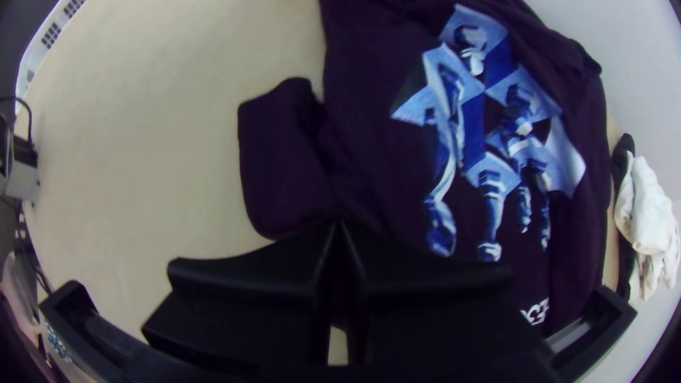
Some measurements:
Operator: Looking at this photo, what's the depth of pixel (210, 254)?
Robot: approximately 0.137 metres
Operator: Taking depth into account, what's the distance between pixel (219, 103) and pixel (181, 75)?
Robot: approximately 0.053 metres
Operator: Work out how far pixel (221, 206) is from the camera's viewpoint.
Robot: approximately 0.145 metres
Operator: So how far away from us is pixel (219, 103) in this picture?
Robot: approximately 0.160 metres
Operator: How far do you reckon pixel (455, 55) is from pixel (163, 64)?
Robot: approximately 0.252 metres
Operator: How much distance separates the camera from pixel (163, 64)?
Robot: approximately 0.163 metres
